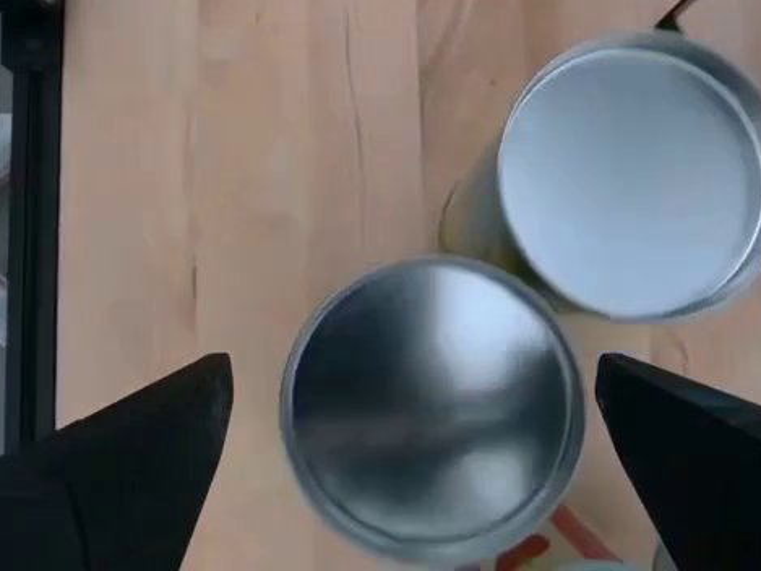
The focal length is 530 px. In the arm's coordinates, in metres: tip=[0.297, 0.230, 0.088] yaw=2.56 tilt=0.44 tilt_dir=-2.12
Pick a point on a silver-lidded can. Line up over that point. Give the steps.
Silver-lidded can: at (623, 200)
Going straight down, the gripper lands at: (422, 370)
Gap right in the image ≈ 0.046 m
Gap up in the image ≈ 0.037 m
Image right, in the arm's axes = (cos(yaw), sin(yaw)) = (cos(2.56), sin(2.56)) = (-0.836, 0.549)
Image up, in the arm's axes = (-sin(yaw), cos(yaw)) = (-0.549, -0.836)
Move = gap right × image right + gap up × image up = 0.046 × (-0.836, 0.549) + 0.037 × (-0.549, -0.836) = (-0.059, -0.006) m
New position = tip + move = (0.297, 0.230) + (-0.059, -0.006) = (0.238, 0.224) m
Length of the move = √((-0.059)² + (-0.006)²) = 0.059 m
Lined up to begin with (within 0.02 m)? 0.059 ≥ 0.02, so no
